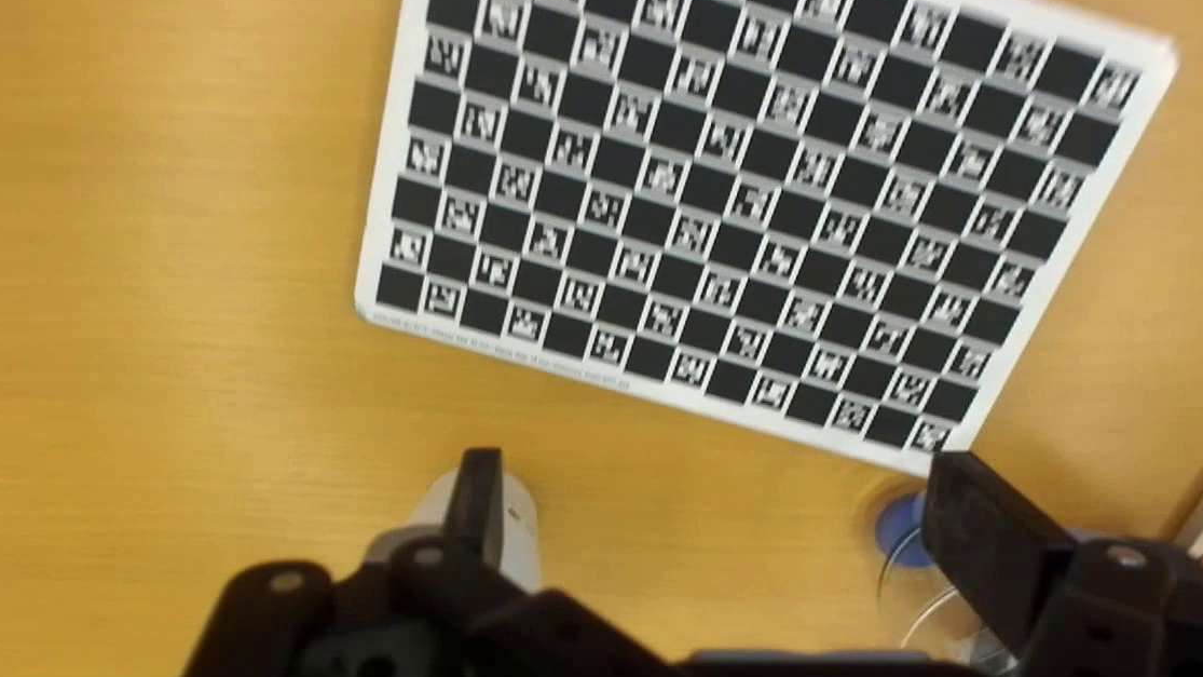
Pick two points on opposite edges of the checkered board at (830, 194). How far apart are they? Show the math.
Real span: about 29.9 cm
Edge pixels: (391, 71), (1070, 261)
Span in the image = sqrt((1070 - 391)^2 + (261 - 71)^2) = 705 px
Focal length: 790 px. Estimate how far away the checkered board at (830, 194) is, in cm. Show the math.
Distance from the camera = focal length * real span / span in the image = 790 * 29.9 / 705 = 33.5 cm
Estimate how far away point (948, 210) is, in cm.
33.4
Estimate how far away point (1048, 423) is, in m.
0.380
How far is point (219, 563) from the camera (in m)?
0.427
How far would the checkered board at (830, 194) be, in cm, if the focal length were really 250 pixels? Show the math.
Distance from the camera = focal length * real span / span in the image = 250 * 29.9 / 705 = 10.6 cm
